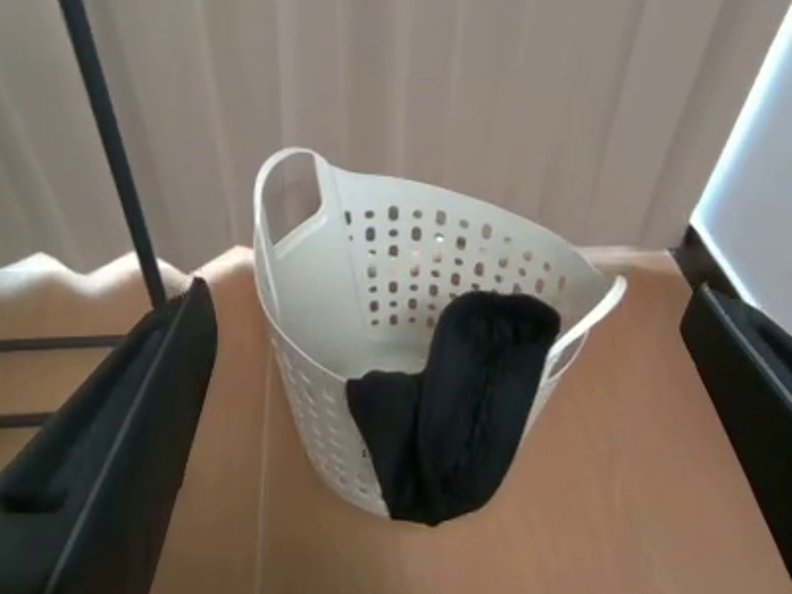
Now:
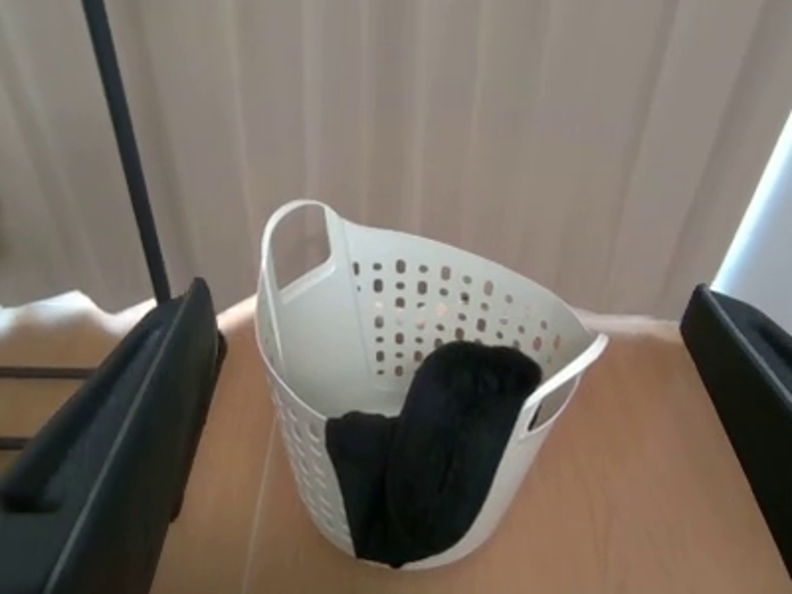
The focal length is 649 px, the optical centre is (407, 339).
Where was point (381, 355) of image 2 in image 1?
[375, 305]
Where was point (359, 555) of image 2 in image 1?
[393, 516]
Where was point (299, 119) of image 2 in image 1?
[273, 59]
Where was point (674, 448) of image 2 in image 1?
[664, 379]
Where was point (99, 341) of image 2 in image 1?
[71, 305]
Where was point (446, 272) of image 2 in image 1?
[441, 217]
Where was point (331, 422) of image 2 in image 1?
[351, 384]
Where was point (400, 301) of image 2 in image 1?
[394, 249]
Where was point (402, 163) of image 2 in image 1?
[383, 102]
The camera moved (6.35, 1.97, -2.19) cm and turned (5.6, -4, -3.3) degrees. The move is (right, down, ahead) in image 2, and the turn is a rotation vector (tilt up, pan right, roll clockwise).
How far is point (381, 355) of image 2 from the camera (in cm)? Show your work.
Same point in image 1: (375, 305)
Lens distortion: small
With the camera's turn undone = (375, 305) rotated by (-5.6, 4, 3.3) degrees = (421, 368)
Shift in x = 421 - 381 = 40 px
Pixels from centre = 421 - 407 = 14 px
Depth = (focal length * move right - pixels from centre * move ahead) / shift = (649 * 6.35 - 14 * (-2.19)) / 40 = (4121.15 - (-30.66)) / 40 = 4151.81 / 40 = 103.8 cm
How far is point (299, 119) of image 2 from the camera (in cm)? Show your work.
Same point in image 1: (273, 59)
Lens distortion: small
With the camera's turn undone = (273, 59) rotated by (-5.6, 4, 3.3) degrees = (337, 128)
Shift in x = 337 - 299 = 38 px
Pixels from centre = 337 - 407 = -70 px
Depth = (focal length * move right - pixels from centre * move ahead) / shift = (649 * 6.35 - (-70) * (-2.19)) / 38 = (4121.15 - 153.3) / 38 = 3967.85 / 38 = 104.4 cm
